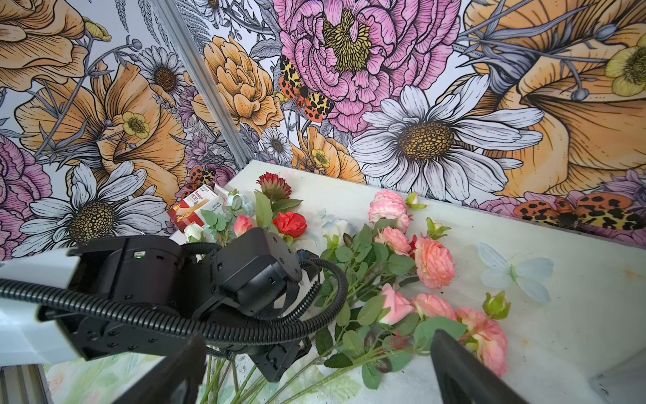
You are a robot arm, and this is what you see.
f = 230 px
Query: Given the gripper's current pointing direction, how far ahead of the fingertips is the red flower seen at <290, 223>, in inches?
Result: 14.9
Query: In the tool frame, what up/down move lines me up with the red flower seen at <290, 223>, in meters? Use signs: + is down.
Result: 0.161
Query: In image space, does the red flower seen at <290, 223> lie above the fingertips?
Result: yes
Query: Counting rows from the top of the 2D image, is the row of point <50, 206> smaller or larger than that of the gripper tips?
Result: smaller
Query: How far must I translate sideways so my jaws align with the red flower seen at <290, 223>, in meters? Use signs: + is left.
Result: 0.063
